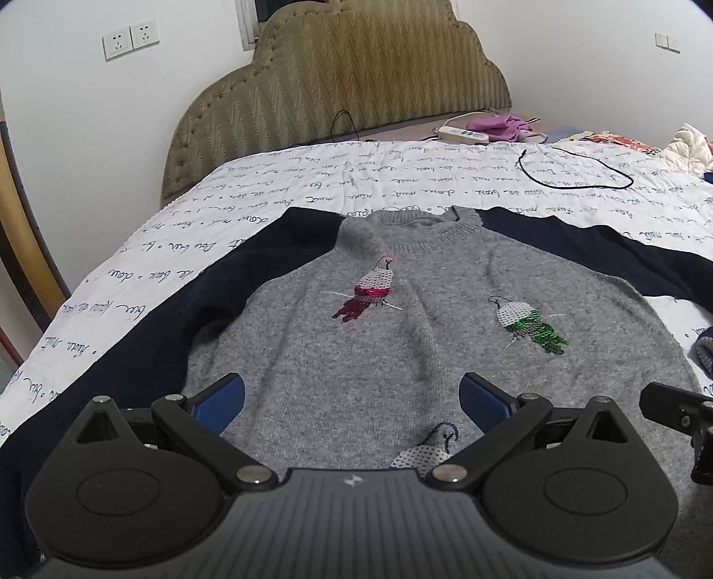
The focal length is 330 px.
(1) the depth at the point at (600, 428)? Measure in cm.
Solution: Approx. 7.5 cm.
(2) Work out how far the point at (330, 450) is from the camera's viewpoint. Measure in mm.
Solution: Approx. 172 mm.
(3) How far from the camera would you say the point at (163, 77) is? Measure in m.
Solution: Approx. 0.710 m.
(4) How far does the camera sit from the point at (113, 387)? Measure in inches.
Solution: Approx. 8.3 in.
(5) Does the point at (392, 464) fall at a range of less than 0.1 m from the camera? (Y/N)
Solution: N.
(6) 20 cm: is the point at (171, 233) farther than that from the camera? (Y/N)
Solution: Y.
